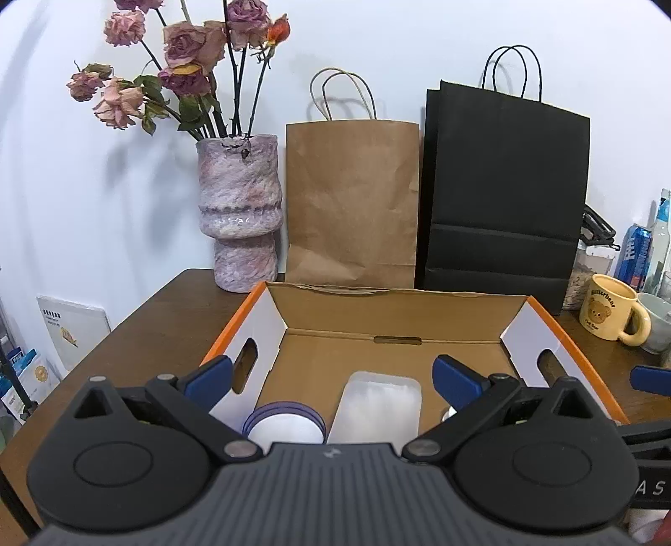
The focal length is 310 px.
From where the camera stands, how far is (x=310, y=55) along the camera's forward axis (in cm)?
42.4

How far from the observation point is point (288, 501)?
4.4 cm

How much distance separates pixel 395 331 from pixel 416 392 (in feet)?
0.445

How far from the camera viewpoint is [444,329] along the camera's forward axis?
36.6cm

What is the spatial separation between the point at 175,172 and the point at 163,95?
17.0 cm

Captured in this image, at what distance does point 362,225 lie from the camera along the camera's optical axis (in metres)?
0.461

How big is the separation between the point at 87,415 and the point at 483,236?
17.94 inches

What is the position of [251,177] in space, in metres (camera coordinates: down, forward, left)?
(-0.144, 0.411, 0.114)

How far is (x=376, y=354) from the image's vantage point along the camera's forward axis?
35.4 centimetres

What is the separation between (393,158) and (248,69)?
0.301 m

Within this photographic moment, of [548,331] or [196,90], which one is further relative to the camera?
[196,90]

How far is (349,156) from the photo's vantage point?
0.438 m

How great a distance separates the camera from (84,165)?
54.3 centimetres

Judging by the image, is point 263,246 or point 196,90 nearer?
point 196,90

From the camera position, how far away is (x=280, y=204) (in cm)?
48.0

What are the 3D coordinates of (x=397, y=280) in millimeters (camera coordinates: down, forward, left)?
(1, 477, -99)

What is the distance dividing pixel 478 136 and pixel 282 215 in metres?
0.317

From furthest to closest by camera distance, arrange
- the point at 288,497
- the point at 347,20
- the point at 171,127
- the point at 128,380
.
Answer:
the point at 171,127
the point at 347,20
the point at 128,380
the point at 288,497

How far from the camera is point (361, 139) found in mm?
427

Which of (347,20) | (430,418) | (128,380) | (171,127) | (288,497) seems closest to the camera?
(288,497)

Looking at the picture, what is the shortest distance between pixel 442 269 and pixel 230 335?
0.305m

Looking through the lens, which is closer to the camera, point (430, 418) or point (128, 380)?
point (430, 418)

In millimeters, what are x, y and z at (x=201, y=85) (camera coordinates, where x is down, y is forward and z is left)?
(-237, 304, 161)
